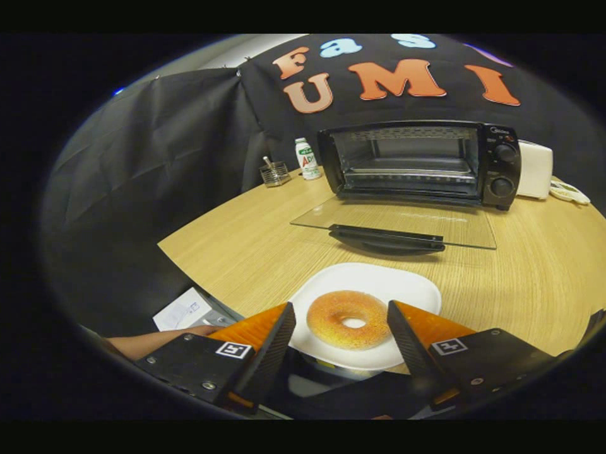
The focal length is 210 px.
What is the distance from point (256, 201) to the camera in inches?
25.83

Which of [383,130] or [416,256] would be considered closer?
[416,256]

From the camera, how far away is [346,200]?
0.434 metres

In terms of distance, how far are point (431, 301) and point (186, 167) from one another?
1.092 metres

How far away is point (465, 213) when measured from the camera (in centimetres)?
26.8

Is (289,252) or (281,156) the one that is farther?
(281,156)

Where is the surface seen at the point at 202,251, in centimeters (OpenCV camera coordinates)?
(-24.5, 6.3, 45.3)

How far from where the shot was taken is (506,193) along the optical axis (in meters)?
0.193

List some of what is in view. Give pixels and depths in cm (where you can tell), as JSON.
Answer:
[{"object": "white plate", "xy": [410, 285], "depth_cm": 18.7}, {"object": "white appliance", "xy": [534, 168]}, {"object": "black toaster oven", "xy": [423, 162], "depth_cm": 36.9}, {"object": "small white bottle", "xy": [307, 159], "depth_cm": 66.0}, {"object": "pale wooden table", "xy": [561, 271]}, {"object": "small clear container", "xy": [276, 173]}]

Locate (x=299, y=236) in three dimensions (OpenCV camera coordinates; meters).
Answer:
(-0.007, 0.018, 0.366)

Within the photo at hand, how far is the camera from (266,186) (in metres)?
0.795

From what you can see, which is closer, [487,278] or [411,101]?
[487,278]

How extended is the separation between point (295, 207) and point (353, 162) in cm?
18.5

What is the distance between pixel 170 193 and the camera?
2.744 ft

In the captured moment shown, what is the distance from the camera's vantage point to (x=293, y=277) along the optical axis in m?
0.277

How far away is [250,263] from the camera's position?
0.341 m

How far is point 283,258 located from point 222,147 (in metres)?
0.972

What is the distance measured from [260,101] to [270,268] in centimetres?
118.8
